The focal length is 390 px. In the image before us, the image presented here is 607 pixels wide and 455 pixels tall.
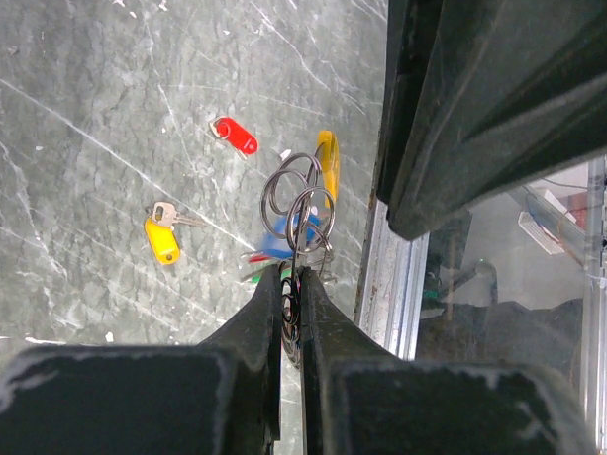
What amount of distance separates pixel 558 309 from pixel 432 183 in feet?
2.318

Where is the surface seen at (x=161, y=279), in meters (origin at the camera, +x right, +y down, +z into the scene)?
(-0.136, 0.050, 0.370)

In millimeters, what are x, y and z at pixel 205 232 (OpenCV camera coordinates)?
(-99, 5, 392)

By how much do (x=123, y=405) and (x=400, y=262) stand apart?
0.488 metres

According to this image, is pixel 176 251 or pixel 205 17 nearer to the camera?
pixel 176 251

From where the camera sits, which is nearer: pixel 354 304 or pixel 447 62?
pixel 447 62

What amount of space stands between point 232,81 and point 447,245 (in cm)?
35.4

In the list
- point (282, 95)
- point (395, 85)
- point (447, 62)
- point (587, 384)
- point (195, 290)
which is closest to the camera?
point (447, 62)

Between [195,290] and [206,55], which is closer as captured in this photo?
[195,290]

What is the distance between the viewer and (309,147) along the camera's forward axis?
45.4 centimetres

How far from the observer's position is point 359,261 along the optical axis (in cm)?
47.1

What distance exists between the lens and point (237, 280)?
0.402 metres

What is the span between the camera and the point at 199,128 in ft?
1.307

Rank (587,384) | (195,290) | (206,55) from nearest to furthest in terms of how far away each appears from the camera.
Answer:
(195,290) < (206,55) < (587,384)

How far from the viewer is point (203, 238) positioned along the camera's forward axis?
390mm

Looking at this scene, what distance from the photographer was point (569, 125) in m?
0.097

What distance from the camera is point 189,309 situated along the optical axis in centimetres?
37.8

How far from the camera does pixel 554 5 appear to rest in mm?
74

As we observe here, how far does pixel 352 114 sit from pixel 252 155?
14.7 cm

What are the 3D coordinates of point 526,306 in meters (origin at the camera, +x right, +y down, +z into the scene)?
(0.356, 0.126, 0.619)

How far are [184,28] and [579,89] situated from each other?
40.8 cm

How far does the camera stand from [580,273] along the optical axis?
2.335 feet

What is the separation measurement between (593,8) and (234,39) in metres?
0.407
